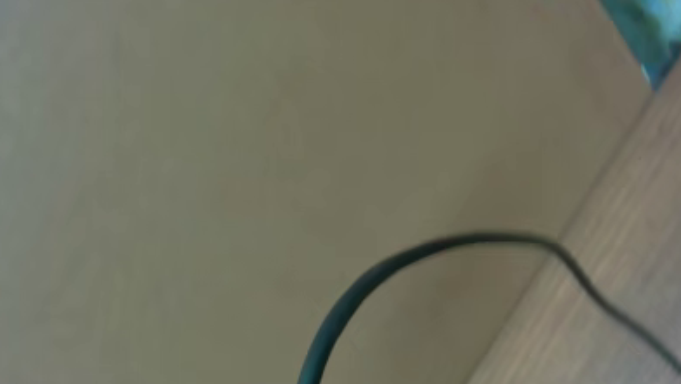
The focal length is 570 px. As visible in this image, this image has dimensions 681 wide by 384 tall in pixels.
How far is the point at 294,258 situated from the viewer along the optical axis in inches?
16.35

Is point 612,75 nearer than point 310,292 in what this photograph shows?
No

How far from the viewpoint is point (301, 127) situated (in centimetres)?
39.5

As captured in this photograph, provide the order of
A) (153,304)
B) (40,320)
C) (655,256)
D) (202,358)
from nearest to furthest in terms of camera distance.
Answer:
(40,320), (153,304), (202,358), (655,256)

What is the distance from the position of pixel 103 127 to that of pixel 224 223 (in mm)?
101

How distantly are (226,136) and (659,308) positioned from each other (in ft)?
1.15

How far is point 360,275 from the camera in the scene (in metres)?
0.45

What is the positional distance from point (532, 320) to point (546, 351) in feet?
0.11

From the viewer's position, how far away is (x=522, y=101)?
0.49m

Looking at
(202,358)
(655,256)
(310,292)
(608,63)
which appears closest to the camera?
(202,358)

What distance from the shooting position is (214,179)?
372 millimetres

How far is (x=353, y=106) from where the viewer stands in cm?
41.3

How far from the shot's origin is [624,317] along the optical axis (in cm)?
45.8

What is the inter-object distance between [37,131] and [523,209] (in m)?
0.40

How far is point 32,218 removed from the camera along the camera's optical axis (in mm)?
320

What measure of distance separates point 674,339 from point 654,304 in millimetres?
32

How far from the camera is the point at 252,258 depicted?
0.40 m

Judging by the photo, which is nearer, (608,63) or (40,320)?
(40,320)

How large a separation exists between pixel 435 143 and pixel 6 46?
30.5cm

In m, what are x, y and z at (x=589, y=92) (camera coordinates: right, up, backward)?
(0.223, 0.088, -0.526)

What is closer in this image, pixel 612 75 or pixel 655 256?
pixel 655 256

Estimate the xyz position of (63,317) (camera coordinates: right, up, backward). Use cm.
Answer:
(-17.5, -7.9, -34.0)

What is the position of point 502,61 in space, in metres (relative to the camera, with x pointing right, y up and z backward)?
(0.131, 0.105, -0.474)
